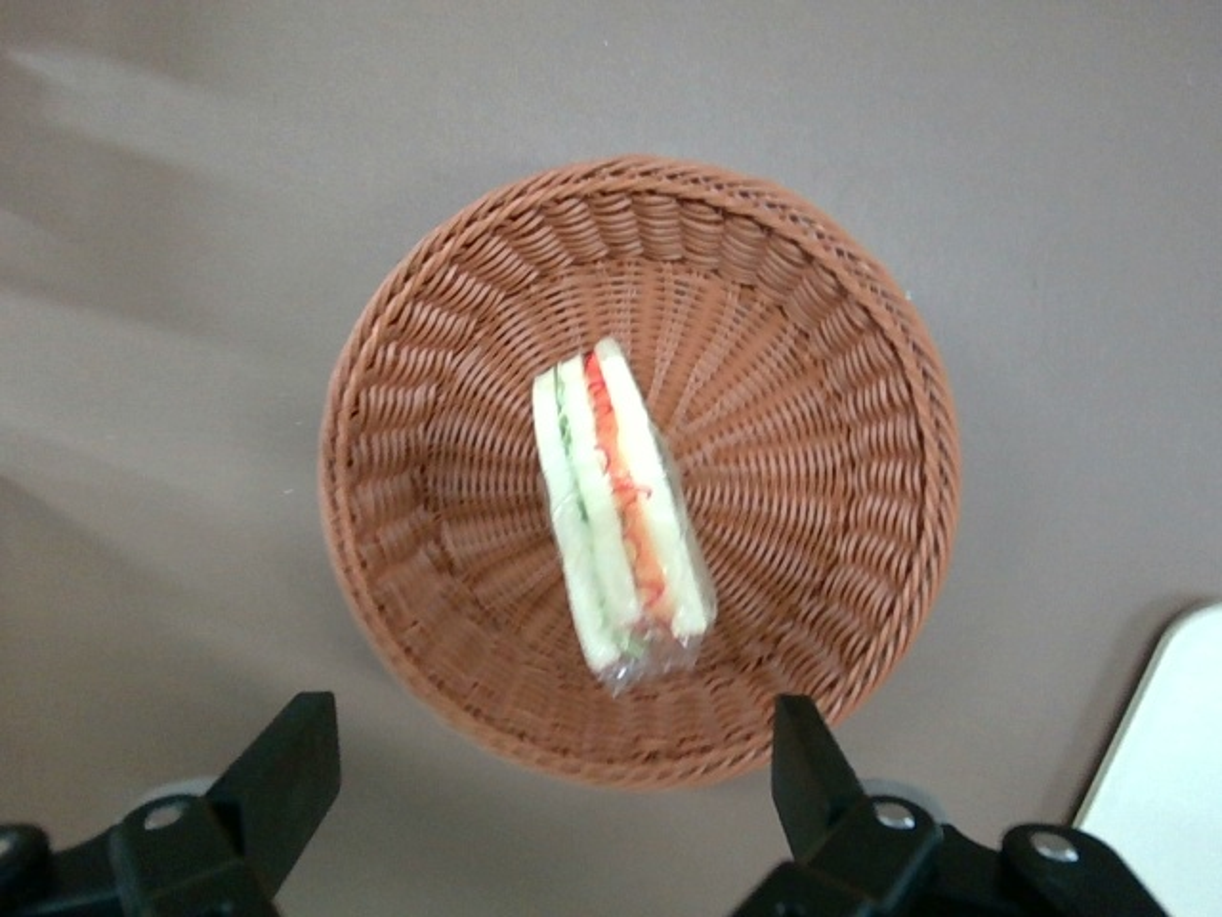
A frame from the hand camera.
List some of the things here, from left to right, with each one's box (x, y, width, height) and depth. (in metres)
1. brown wicker basket: [321, 157, 638, 630]; 0.366 m
2. wrapped sandwich: [533, 340, 183, 353]; 0.275 m
3. white rectangular object: [1075, 604, 147, 313]; 0.399 m

